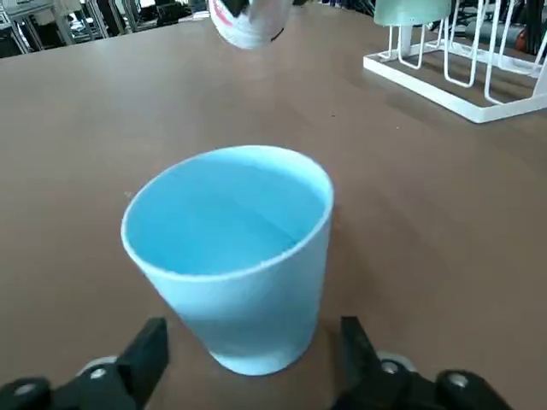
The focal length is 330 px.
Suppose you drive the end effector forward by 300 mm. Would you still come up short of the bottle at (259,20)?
no

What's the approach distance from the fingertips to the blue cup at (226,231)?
1.3 cm in the pointing direction.

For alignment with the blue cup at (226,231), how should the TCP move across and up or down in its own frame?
It's 1.5 cm to the left and 4.1 cm up.

